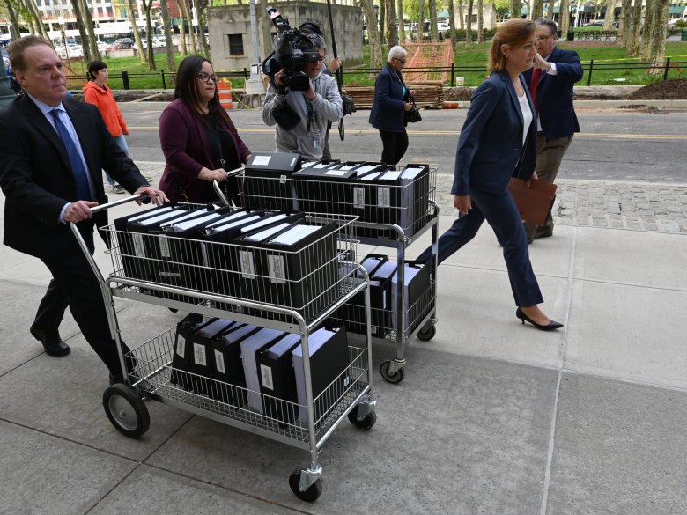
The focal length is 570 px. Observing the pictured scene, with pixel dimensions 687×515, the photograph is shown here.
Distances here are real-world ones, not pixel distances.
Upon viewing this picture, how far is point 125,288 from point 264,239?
1002mm

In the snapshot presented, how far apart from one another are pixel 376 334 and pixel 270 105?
223 centimetres

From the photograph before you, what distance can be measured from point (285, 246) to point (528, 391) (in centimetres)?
191

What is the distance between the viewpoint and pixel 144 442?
10.5 ft

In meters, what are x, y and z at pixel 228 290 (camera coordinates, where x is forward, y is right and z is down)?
(2.77, -0.56, 0.16)

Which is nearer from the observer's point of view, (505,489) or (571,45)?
(505,489)

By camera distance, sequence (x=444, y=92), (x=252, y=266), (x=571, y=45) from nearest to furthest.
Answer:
(x=252, y=266), (x=444, y=92), (x=571, y=45)

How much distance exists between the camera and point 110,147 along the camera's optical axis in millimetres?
3658

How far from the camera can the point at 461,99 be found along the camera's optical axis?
18.7 metres

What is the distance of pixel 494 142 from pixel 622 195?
4.52 m

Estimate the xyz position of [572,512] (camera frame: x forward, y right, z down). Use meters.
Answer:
(2.56, 1.02, 1.14)

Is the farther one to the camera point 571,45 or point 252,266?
point 571,45

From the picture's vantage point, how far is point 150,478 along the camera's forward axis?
2893 millimetres

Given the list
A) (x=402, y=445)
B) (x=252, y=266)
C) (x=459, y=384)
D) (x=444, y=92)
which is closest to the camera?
(x=252, y=266)

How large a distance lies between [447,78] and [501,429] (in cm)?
2166

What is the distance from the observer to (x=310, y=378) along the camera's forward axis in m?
2.61

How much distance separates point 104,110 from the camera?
8.41m

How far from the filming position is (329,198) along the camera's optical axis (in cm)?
374

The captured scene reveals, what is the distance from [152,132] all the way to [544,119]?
12952mm

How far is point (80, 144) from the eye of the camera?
11.1 ft

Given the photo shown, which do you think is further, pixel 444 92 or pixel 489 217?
pixel 444 92

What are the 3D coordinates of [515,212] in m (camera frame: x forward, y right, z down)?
(4.08, 1.22, -0.32)

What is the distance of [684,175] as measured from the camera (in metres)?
8.89
